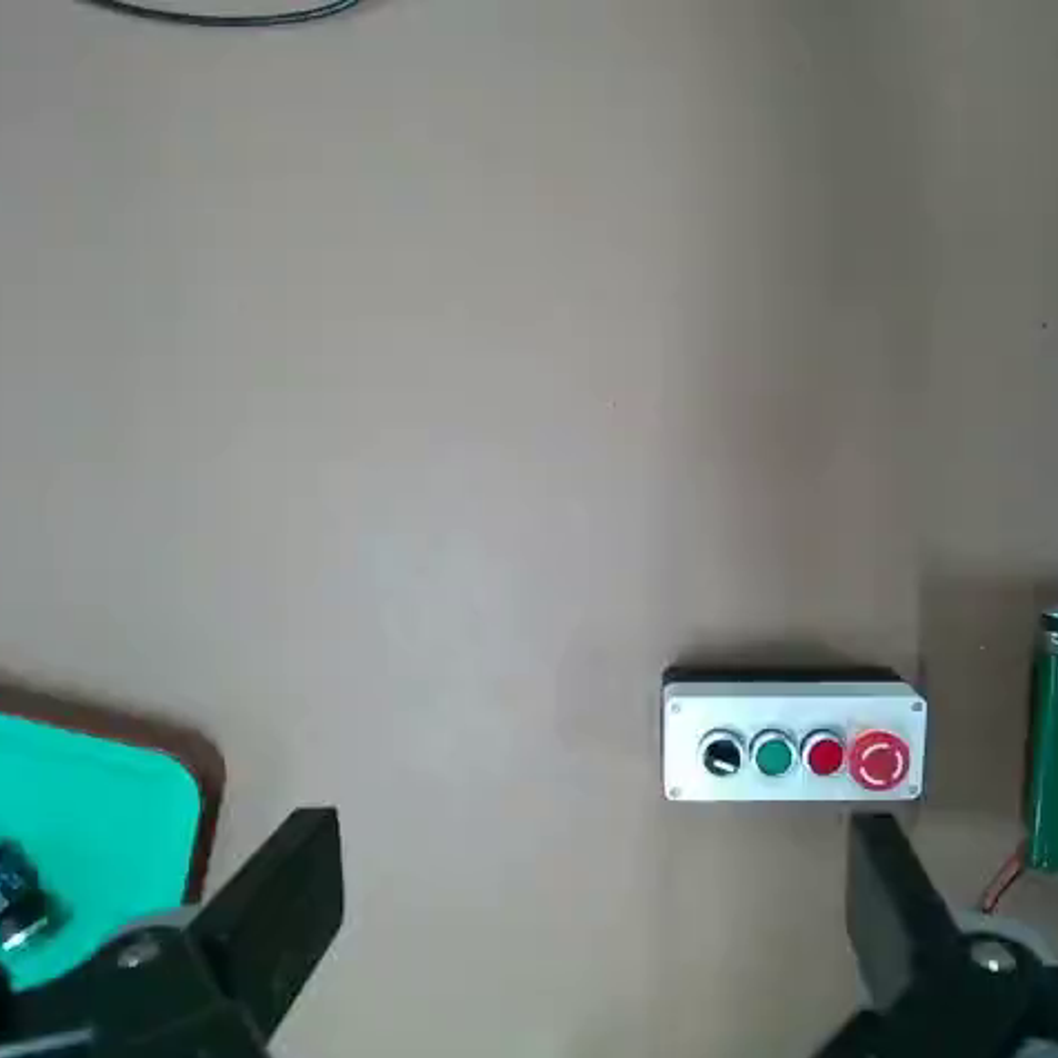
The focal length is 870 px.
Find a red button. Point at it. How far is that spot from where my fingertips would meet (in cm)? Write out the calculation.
Where the fingertips would meet: pixel (600, 825), depth ≈ 15.6 cm
Red button: pixel (881, 754), depth ≈ 54.6 cm
Ahead = object depth − fingertip depth = 54.6 − 15.6 = 39.0 cm
Right of the fingertips ≈ 15.7 cm
Down from the fingertips ≈ 8.2 cm
Straight-line distance = √(ahead² + right² + down²) = √(39.0² + 15.7² + 8.2²) = 42.8 cm
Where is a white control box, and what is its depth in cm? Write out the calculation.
Location: (739, 739)
Opposite edges: (663, 740), (923, 740)
Size in pixels = 923 − 663 = 260 px
True size ≈ 16.9 cm
Distance = focal length × true size / size in pixels = 870 × 16.9 / 260 = 56.5 cm
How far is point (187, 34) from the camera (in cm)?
55.4
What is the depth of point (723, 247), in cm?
57.8
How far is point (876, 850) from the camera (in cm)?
12.8
